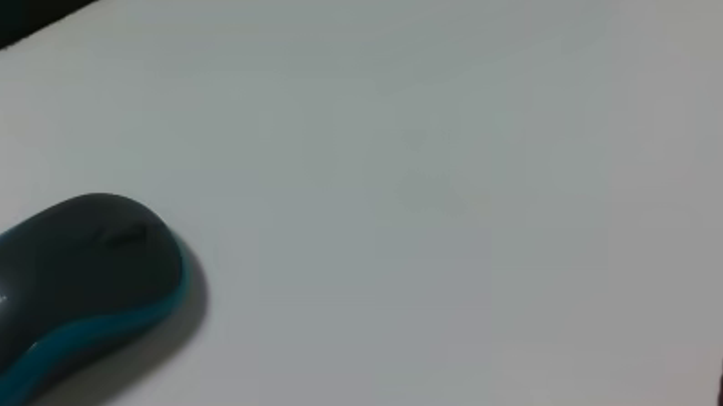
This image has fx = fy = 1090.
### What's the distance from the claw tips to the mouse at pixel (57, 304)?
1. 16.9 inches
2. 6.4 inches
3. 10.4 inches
3

